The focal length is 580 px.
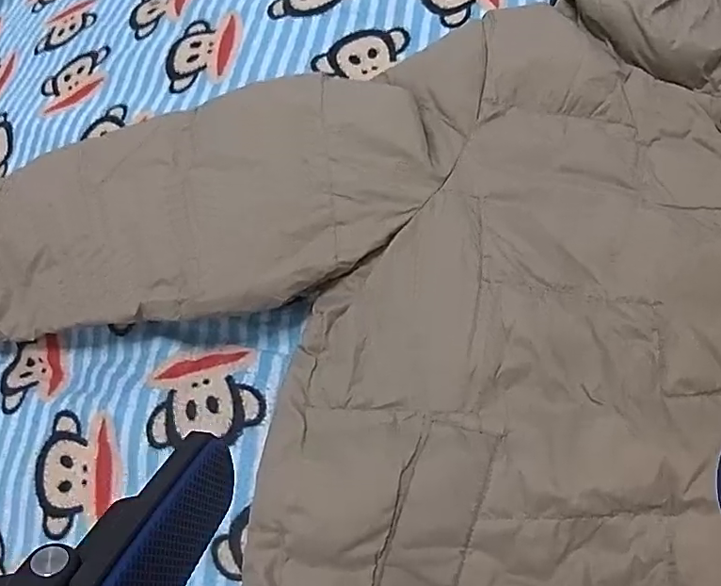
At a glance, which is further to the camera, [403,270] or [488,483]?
[403,270]

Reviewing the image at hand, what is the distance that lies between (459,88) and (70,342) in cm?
32.1

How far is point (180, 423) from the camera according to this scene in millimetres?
329

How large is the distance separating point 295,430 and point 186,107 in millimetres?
271

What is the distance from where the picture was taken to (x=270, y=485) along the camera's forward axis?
284 mm

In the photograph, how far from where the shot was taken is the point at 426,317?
0.306 meters

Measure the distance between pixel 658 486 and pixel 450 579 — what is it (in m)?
0.108

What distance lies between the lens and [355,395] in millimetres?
300

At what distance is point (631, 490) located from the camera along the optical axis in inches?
9.45

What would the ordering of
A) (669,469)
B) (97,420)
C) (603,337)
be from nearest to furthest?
(669,469), (603,337), (97,420)

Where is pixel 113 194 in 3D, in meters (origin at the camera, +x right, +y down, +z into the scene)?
(-0.176, -0.066, 0.379)

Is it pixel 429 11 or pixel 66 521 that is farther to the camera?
pixel 429 11

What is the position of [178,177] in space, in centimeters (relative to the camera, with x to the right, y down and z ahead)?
(-12.4, -7.5, 37.2)

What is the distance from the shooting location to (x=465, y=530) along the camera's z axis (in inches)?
10.09

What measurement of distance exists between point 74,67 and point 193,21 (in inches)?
5.04

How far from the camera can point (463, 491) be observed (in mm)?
264

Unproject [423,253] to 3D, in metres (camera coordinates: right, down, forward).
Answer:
(0.035, -0.022, 0.320)

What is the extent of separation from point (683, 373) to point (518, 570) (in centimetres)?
13.3

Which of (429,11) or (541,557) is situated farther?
(429,11)

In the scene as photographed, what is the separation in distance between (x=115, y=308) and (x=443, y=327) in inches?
8.11

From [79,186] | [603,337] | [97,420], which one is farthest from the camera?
[79,186]

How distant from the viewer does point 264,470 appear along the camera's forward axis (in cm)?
29.3

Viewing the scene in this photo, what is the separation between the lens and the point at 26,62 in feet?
1.657
